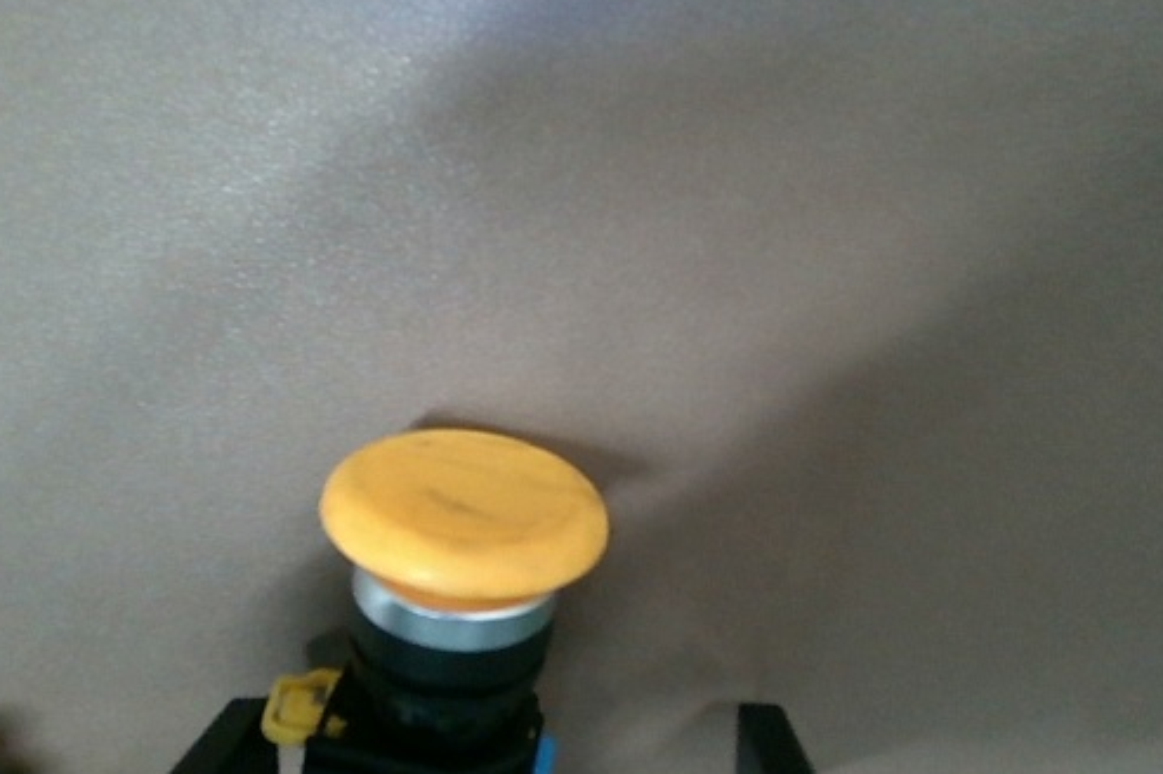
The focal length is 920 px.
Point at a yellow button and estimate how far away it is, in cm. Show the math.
Position in the image: (468, 517)
Edges: (322, 520), (607, 520)
Size in the image = 607 - 322 = 285 px
True size ~ 3.9 cm
Distance from the camera = focal length * true size / size in the image = 920 * 3.9 / 285 = 12.6 cm
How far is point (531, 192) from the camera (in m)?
0.13
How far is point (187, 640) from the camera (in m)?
0.16
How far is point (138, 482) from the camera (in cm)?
15.2
